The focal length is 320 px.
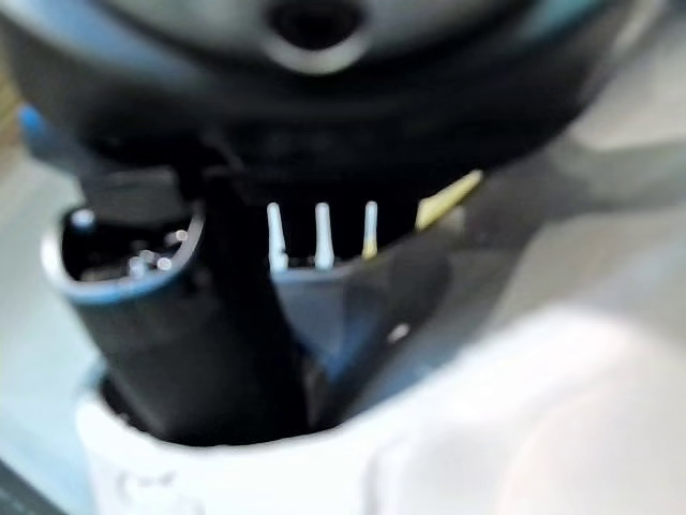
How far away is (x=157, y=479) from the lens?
0.200 feet

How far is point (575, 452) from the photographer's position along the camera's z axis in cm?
6.2

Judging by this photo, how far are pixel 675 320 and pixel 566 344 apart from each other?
0.025m

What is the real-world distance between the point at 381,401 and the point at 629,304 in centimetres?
6.4

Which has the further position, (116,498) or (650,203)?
(650,203)

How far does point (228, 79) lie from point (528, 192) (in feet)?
0.342

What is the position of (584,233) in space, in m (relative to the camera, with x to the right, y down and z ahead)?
(0.069, -0.009, 0.093)

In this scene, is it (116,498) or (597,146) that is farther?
(597,146)

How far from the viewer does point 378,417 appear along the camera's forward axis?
62mm

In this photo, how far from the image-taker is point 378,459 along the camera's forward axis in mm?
57

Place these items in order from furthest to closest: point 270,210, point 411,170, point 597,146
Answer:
1. point 597,146
2. point 270,210
3. point 411,170

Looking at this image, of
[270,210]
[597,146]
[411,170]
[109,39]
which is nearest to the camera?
[109,39]

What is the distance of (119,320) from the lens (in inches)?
2.03

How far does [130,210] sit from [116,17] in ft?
0.088

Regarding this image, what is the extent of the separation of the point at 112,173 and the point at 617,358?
106 millimetres

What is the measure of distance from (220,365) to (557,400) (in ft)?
0.227

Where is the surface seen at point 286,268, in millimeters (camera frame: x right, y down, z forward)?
(-18, 1, 100)

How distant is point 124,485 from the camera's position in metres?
0.063

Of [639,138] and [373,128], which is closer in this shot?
[373,128]

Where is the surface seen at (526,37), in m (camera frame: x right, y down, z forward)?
(0.024, -0.031, 0.043)

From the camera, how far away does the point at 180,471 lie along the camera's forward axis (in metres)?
0.060

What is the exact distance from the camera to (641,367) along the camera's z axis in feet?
0.227

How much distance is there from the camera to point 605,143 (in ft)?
0.361
